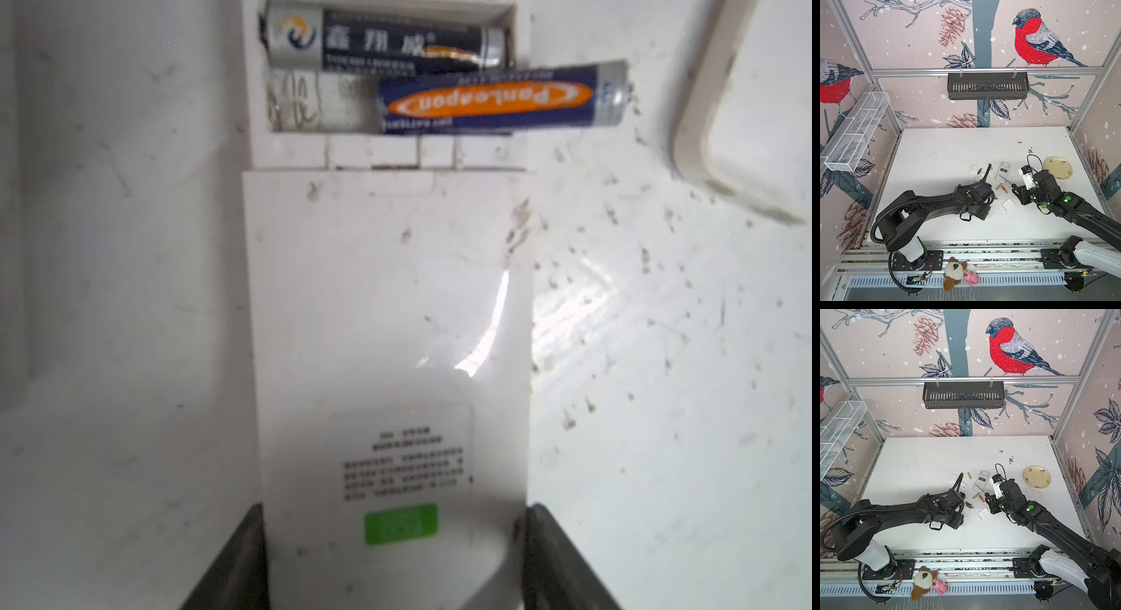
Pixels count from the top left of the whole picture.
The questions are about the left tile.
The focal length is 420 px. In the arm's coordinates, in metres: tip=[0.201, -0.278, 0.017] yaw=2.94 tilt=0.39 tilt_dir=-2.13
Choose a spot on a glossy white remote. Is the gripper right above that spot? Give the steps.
Glossy white remote: at (390, 341)
Spot straight below the gripper: (392, 528)
Error right in the image ≈ -0.002 m
Error up in the image ≈ 0.043 m
Image right, in the arm's axes = (cos(yaw), sin(yaw)) = (cos(2.94), sin(2.94)) = (-0.980, 0.200)
Image up, in the arm's axes = (-sin(yaw), cos(yaw)) = (-0.200, -0.980)
Move = error right * image right + error up * image up = -0.002 * (-0.980, 0.200) + 0.043 * (-0.200, -0.980) = (-0.007, -0.043) m
New position = tip + move = (0.201, -0.278) + (-0.007, -0.043) = (0.194, -0.321) m
Length of the move = sqrt((-0.007)^2 + (-0.043)^2) = 0.044 m
Lined up (within 0.02 m)? 0.044 >= 0.02, so no
